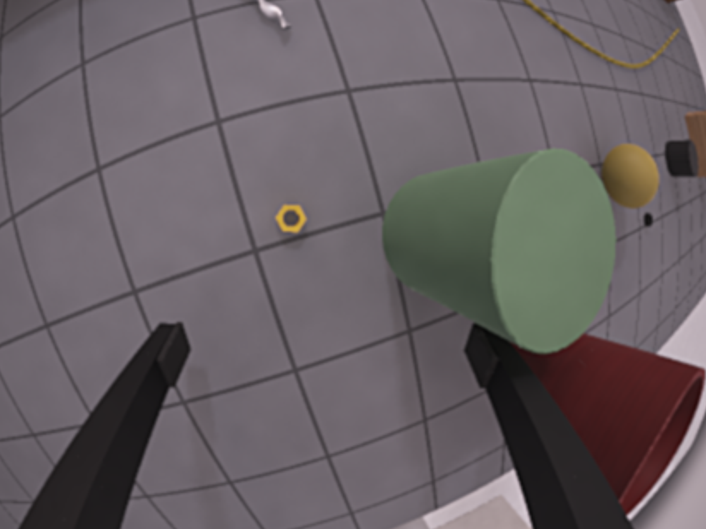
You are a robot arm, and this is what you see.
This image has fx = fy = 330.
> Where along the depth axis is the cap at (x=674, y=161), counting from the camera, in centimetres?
18
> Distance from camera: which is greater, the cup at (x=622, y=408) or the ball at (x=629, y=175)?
ball
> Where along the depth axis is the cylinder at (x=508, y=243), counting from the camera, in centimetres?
7
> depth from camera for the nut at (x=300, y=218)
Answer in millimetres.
119
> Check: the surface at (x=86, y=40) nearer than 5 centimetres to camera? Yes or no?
No.
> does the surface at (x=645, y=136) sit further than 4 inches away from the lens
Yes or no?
Yes.
